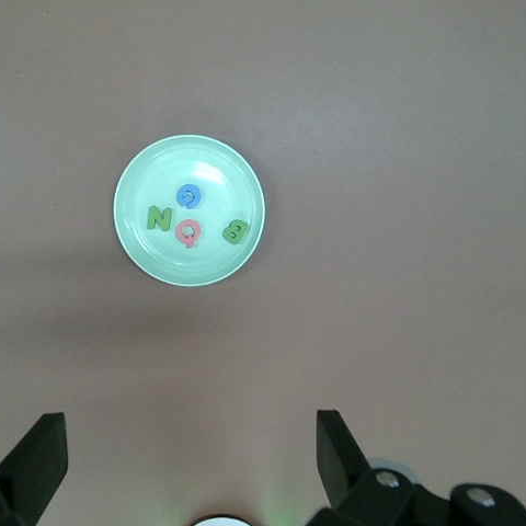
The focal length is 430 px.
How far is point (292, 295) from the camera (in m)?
0.602
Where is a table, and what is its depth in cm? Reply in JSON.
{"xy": [190, 439], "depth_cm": 64.6}
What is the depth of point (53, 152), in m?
0.567
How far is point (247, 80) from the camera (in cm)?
54.8
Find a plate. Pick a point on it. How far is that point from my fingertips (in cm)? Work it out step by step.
Where the fingertips would meet: pixel (191, 419), depth ≈ 16.4 cm
Plate: pixel (139, 248), depth ≈ 57.6 cm
Ahead = object depth − fingertip depth = 57.6 − 16.4 = 41.2 cm
Right of the fingertips ≈ -9.7 cm
Down from the fingertips ≈ -8.2 cm
Straight-line distance = √(ahead² + right² + down²) = √(41.2² + (-9.7)² + (-8.2)²) = 43.1 cm
